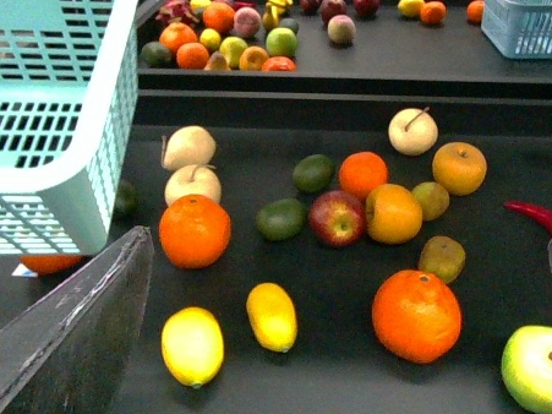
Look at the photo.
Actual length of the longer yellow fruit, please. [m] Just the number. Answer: 0.08
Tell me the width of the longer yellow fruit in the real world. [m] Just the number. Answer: 0.06
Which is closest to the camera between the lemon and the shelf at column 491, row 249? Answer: lemon
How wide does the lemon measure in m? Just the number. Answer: 0.07
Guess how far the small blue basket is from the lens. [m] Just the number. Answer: 1.34
